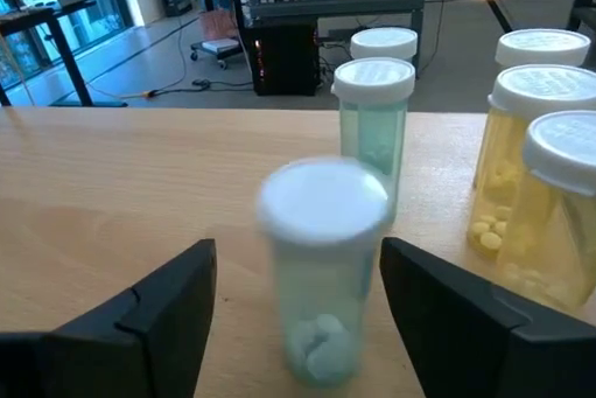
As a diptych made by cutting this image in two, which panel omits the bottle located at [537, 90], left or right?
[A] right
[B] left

B

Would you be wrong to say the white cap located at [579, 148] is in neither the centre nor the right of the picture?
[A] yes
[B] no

A

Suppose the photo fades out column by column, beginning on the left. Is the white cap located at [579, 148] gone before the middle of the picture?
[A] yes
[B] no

B

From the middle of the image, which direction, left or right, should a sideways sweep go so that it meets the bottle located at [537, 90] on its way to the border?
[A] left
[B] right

B

